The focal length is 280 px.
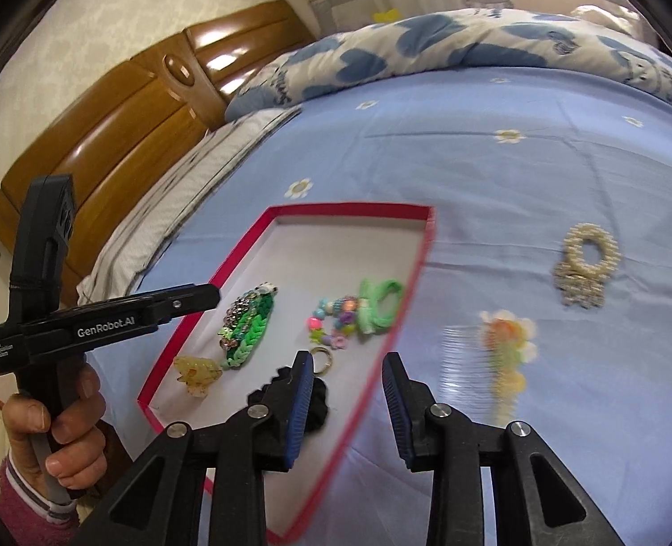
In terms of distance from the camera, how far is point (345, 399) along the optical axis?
7.01 inches

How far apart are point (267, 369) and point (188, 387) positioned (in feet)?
0.26

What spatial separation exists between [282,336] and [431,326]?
0.13 meters

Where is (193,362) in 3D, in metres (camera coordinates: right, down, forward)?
(-0.127, 0.078, 0.212)

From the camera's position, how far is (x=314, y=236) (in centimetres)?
31.0

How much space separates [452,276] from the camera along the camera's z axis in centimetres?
21.2

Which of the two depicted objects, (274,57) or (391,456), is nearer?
(391,456)

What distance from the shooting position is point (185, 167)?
0.63m

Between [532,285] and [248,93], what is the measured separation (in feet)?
3.20

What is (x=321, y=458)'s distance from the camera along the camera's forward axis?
153 millimetres

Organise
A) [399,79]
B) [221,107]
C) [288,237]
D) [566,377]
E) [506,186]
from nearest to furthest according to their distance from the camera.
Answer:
1. [566,377]
2. [506,186]
3. [288,237]
4. [399,79]
5. [221,107]

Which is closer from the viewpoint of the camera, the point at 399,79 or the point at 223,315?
the point at 223,315

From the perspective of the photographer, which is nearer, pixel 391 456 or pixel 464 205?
pixel 391 456

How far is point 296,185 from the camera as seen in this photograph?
410mm

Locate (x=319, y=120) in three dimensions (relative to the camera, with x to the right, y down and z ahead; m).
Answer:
(-0.041, -0.364, 0.585)

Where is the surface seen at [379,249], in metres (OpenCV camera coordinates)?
(0.042, -0.023, 0.260)

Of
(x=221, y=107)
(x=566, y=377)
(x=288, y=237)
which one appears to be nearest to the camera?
(x=566, y=377)

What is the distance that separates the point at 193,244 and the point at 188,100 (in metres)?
0.79

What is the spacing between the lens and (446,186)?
28.2cm

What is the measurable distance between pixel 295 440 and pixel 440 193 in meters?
0.28

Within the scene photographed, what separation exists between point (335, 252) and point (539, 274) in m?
0.19

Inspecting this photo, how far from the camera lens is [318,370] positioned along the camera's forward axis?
19.9 centimetres

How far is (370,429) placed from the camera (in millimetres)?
157
